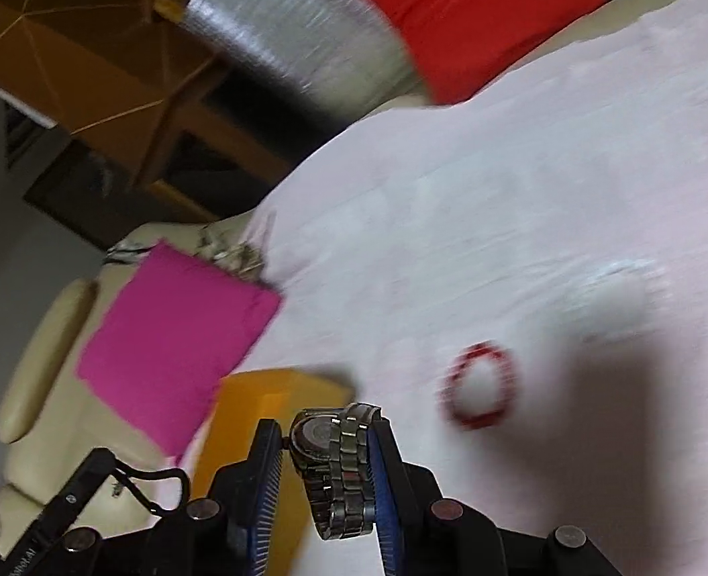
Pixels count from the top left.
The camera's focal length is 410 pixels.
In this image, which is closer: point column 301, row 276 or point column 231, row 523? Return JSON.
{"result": "point column 231, row 523"}
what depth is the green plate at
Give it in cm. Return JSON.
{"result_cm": null}
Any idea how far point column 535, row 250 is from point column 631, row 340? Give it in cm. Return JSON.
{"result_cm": 11.9}
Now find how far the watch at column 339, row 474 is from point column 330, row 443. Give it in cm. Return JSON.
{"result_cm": 1.1}
